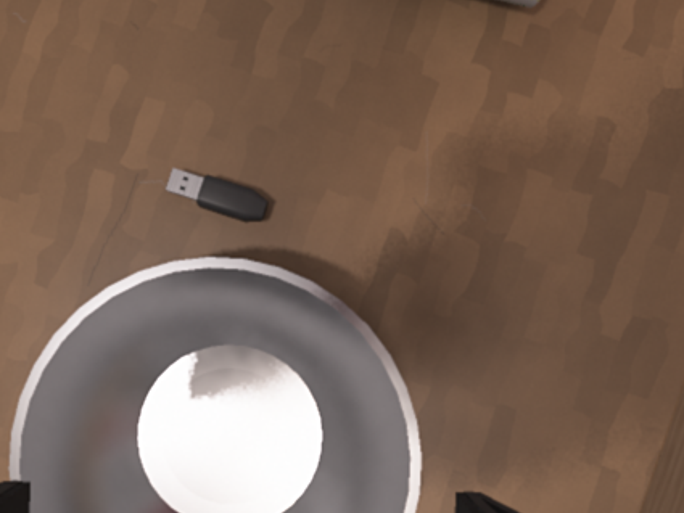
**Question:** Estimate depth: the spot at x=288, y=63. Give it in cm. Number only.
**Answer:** 21.2

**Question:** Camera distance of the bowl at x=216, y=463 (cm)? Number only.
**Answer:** 19.5

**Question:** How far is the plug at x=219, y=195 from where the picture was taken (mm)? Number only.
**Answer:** 195

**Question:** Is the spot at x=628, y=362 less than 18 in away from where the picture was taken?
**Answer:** yes

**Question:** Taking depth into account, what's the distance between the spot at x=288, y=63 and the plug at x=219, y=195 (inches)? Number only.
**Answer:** 2.3

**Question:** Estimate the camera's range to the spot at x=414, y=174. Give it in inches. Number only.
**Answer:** 8.3

